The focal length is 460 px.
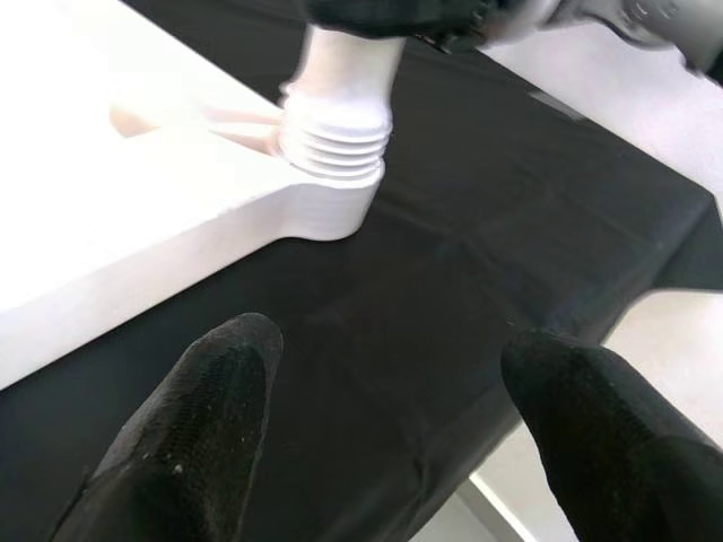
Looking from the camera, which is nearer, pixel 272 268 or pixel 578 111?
pixel 272 268

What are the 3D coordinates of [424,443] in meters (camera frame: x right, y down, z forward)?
(0.026, 0.079, 0.207)

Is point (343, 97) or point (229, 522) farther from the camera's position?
point (343, 97)

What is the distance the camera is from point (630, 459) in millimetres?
65

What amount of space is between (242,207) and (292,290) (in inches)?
1.94

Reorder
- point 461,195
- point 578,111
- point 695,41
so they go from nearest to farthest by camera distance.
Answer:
point 695,41 < point 461,195 < point 578,111

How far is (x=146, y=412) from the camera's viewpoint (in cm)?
6.6

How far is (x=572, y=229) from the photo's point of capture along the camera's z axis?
0.373m

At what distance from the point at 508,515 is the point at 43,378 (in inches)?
33.08

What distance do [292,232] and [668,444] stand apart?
21.6 centimetres

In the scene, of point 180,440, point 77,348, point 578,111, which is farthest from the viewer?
point 578,111

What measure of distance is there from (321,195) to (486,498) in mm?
782

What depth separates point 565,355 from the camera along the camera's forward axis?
0.083 m

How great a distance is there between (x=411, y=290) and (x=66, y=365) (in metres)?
0.169

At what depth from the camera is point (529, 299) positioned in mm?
294

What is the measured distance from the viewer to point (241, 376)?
0.077 meters

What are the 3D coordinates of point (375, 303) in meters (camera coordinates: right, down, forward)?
(0.005, 0.019, 0.249)

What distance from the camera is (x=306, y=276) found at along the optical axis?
9.62 inches

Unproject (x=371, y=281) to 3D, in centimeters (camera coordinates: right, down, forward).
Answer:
(0.3, 0.7, 25.9)

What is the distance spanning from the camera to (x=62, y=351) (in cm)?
18.4

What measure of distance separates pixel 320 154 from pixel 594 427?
180mm

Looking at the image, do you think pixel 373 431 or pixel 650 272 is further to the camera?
pixel 650 272

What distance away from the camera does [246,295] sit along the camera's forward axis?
0.223 meters
